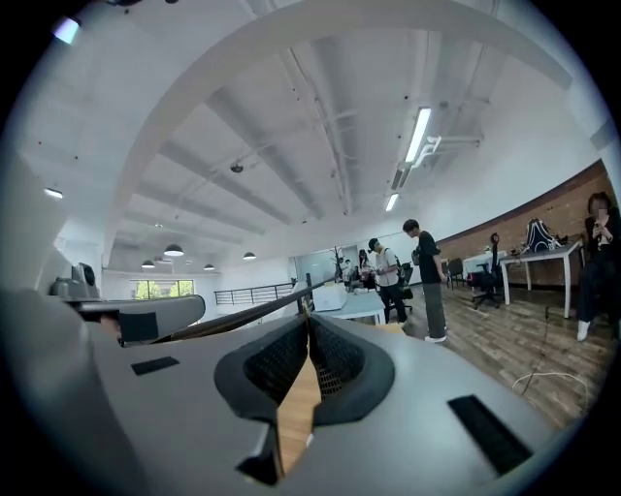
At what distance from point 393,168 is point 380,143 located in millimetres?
1027

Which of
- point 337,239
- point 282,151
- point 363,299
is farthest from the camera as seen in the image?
point 337,239

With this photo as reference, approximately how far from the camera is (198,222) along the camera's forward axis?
457.3cm

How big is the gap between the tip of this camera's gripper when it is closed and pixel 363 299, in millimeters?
1884

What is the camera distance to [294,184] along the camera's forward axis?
12.294 ft

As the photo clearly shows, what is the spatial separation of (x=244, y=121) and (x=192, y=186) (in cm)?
225.8

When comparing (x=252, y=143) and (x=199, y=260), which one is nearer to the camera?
(x=252, y=143)

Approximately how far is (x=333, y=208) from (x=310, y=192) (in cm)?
149.7

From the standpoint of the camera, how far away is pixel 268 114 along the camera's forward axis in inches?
69.94

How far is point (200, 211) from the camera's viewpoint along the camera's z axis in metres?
3.888

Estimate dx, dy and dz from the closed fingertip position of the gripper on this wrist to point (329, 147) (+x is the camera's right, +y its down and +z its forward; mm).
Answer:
(346, -1884, 2330)

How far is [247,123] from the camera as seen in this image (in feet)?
6.076

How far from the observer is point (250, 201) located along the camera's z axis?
4.120 meters

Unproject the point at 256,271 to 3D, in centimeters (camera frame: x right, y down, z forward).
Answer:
(-258.1, 125.1, 663.1)

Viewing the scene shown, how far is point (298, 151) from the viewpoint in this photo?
105.26 inches

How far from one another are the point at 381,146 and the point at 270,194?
3214mm

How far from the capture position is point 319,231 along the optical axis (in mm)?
6284

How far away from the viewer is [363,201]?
4.938 meters

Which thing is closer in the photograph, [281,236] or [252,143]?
[252,143]

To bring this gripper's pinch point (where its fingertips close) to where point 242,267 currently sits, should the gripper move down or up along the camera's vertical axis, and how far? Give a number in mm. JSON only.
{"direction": "down", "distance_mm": 1056}

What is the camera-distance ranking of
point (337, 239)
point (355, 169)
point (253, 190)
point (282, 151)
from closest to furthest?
point (282, 151), point (355, 169), point (253, 190), point (337, 239)

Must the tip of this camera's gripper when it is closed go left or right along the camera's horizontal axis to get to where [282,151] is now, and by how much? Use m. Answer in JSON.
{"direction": "left", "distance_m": 0.548}

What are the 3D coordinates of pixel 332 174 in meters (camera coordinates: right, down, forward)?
(0.527, -1.769, 3.441)

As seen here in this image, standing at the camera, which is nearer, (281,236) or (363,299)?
(363,299)

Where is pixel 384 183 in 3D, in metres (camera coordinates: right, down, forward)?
(2.201, -1.857, 3.938)

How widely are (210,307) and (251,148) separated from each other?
7820 mm

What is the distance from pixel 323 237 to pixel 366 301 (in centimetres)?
469.9
